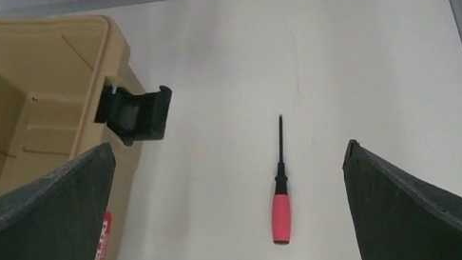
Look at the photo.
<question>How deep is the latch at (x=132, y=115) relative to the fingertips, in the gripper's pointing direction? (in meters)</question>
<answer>About 0.178 meters</answer>
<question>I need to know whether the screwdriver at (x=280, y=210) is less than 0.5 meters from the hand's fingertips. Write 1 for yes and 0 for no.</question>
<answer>1</answer>
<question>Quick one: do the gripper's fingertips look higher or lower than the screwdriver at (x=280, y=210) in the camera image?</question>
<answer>Higher</answer>
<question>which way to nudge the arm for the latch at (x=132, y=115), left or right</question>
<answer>Left</answer>
